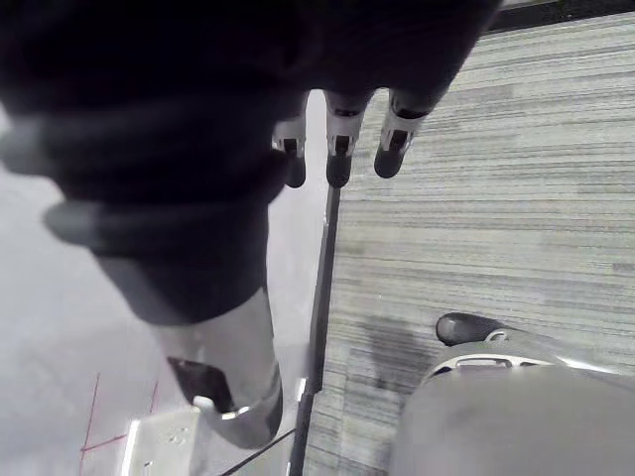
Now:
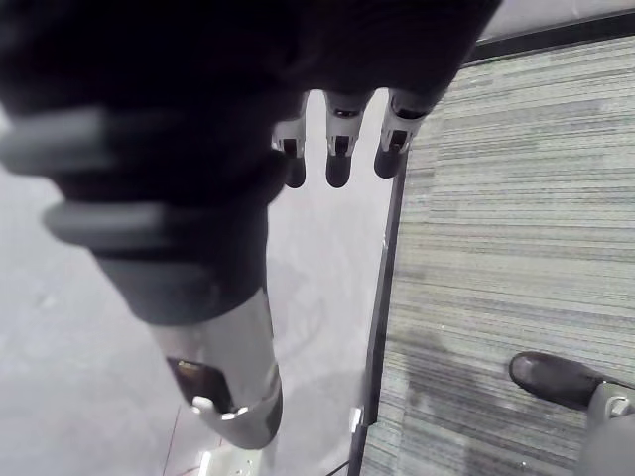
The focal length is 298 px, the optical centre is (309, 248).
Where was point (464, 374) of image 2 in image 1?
[397, 337]
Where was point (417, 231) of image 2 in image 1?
[356, 209]
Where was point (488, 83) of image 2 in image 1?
hidden
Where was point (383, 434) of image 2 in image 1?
[328, 400]
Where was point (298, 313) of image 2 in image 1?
hidden
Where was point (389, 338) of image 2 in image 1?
[332, 311]
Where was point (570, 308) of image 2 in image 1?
[485, 272]
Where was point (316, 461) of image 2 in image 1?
hidden
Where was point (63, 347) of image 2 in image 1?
out of view
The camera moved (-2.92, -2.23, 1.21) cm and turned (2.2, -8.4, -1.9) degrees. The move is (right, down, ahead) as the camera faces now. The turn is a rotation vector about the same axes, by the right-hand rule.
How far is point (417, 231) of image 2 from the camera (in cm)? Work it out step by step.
Same point in image 1: (356, 209)
Lens distortion: small
Corrected for the turn = (356, 209) rotated by (-2.2, 8.4, 1.9) degrees = (403, 222)
Disparity in x = 403 - 417 = -14 px
Pixels from centre = 403 - 309 = 94 px
Depth = (focal length * move right - pixels from centre * move ahead) / disparity = (298 * (-2.92) - 94 * 1.21) / (-14) = (-870.16 - 113.74) / (-14) = -983.9 / (-14) = 70.3 cm
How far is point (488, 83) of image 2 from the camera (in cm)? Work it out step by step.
Same point in image 1: hidden, so can't triangulate
Depth ≈ 69.6 cm
